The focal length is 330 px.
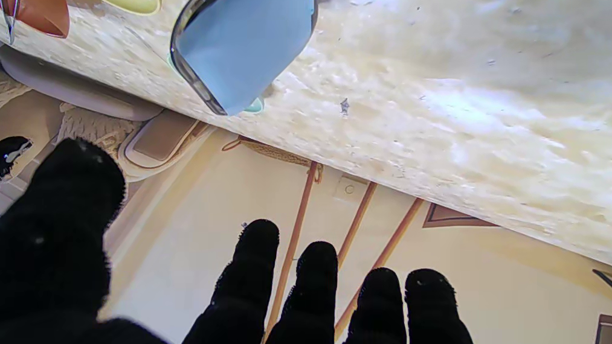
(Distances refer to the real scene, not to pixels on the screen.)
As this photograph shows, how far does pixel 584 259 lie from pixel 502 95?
350 mm

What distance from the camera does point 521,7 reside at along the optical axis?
136 millimetres

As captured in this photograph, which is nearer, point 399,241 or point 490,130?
point 490,130

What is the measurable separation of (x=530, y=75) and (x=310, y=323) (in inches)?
6.15

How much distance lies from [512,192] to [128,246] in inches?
21.21

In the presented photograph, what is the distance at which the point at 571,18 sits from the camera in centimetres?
13.3

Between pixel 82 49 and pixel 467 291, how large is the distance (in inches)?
24.88

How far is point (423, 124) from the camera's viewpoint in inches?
10.32

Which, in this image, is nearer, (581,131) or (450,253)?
(581,131)

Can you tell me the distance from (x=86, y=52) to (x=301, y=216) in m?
0.408

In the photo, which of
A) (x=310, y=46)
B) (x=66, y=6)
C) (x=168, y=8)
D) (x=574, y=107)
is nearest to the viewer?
(x=574, y=107)

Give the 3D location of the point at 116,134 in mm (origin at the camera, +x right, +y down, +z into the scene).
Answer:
(-378, -74, 632)

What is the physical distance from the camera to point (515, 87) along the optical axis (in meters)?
0.181

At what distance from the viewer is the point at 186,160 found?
0.604m

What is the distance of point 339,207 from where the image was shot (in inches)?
20.72

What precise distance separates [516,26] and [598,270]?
0.413 meters

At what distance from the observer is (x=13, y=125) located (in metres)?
0.675

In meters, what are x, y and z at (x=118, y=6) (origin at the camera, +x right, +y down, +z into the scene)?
(-0.137, -0.121, 0.235)

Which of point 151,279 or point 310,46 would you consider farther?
point 151,279

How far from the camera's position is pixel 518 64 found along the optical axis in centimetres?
16.6

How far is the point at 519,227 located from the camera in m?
0.410

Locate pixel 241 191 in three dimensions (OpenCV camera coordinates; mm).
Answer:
(-114, 35, 569)

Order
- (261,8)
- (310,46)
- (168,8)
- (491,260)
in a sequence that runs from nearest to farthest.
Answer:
1. (261,8)
2. (310,46)
3. (168,8)
4. (491,260)
